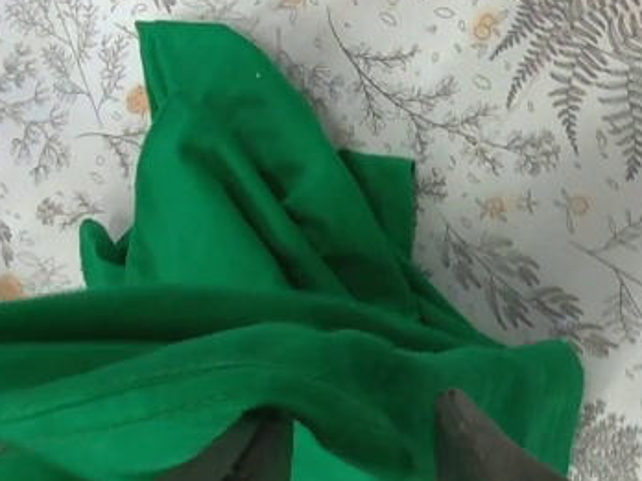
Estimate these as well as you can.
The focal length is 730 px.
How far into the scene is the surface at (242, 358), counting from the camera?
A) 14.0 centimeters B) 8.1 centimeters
A)
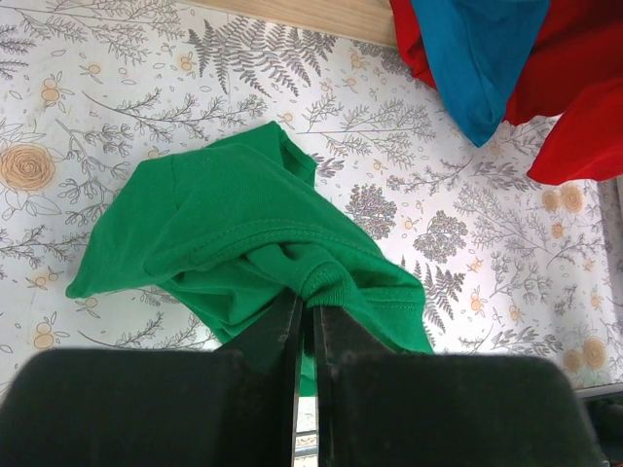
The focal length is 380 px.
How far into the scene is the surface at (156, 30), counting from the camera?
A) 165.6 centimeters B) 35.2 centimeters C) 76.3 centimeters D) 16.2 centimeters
B)
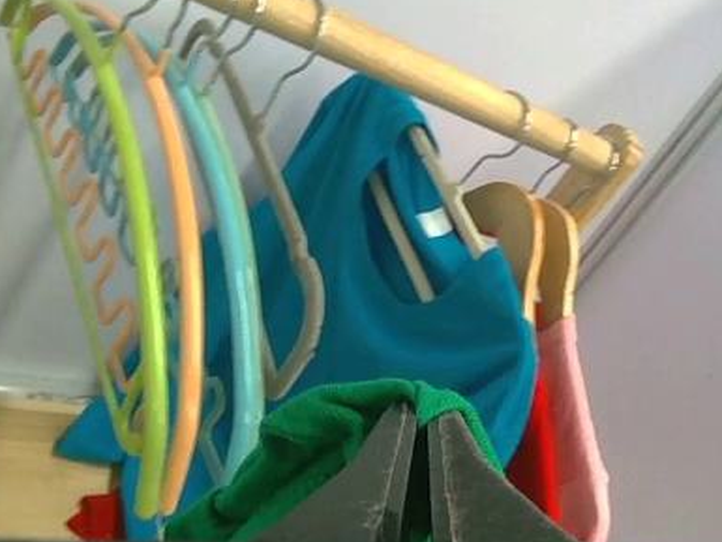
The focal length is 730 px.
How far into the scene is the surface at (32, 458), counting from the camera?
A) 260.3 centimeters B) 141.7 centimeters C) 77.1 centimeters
C)
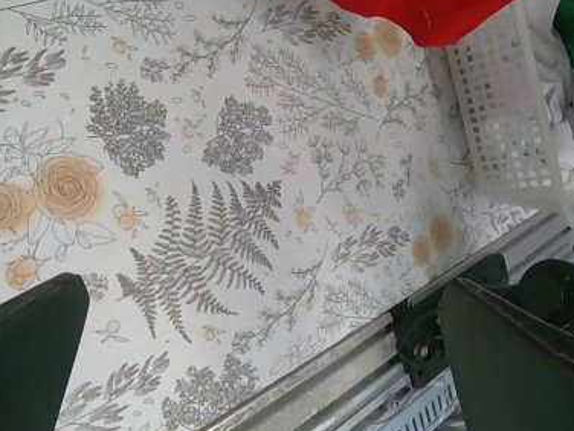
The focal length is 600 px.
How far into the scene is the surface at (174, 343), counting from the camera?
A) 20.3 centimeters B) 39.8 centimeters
B)
